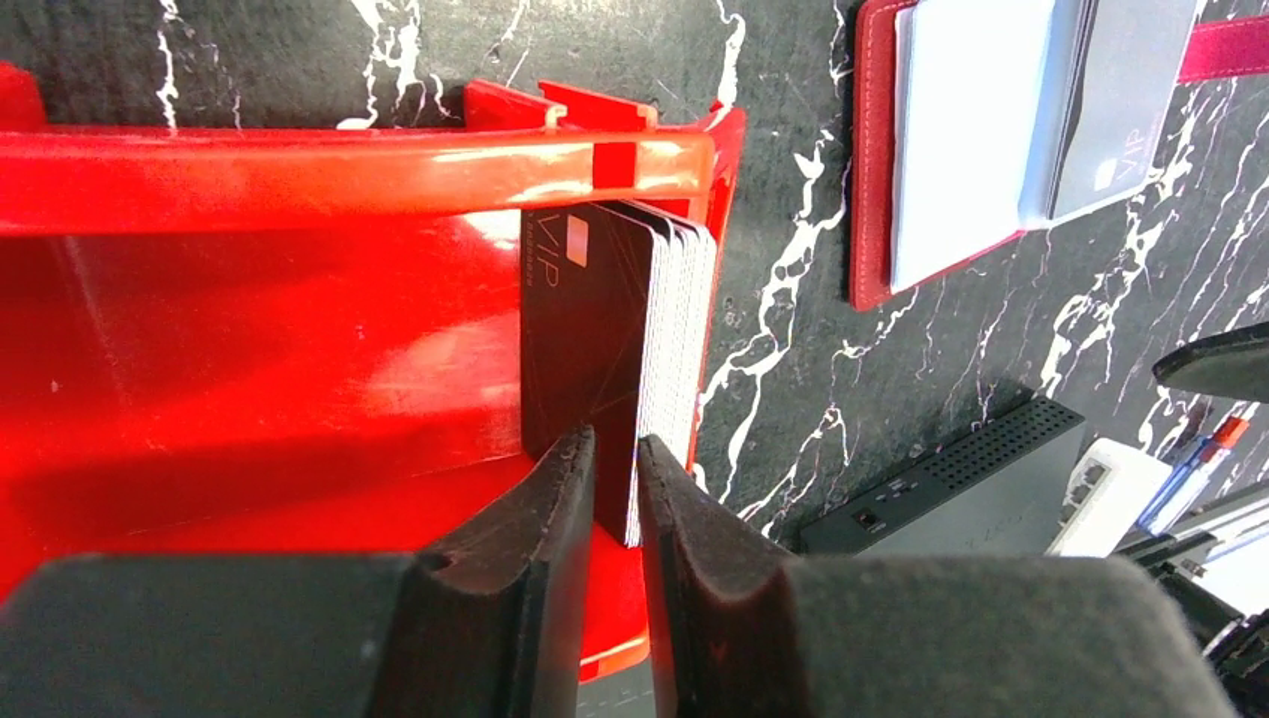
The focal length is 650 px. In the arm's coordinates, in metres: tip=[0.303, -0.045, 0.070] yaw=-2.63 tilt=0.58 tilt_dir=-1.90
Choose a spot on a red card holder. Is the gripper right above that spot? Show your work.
Red card holder: pixel (1227, 53)
Spot straight below the gripper: (575, 396)
Error right in the image ≈ 0.277 m
Error up in the image ≈ 0.075 m
Image right, in the arm's axes = (cos(yaw), sin(yaw)) = (cos(-2.63), sin(-2.63)) = (-0.872, -0.490)
Image up, in the arm's axes = (-sin(yaw), cos(yaw)) = (0.490, -0.872)
Move = error right × image right + error up × image up = 0.277 × (-0.872, -0.490) + 0.075 × (0.490, -0.872) = (-0.205, -0.201) m
Goal = tip + move = (0.303, -0.045) + (-0.205, -0.201) = (0.098, -0.246) m
Distance to move = √((-0.205)² + (-0.201)²) = 0.287 m
Lined up (within 0.02 m)? 0.287 ≥ 0.02, so no
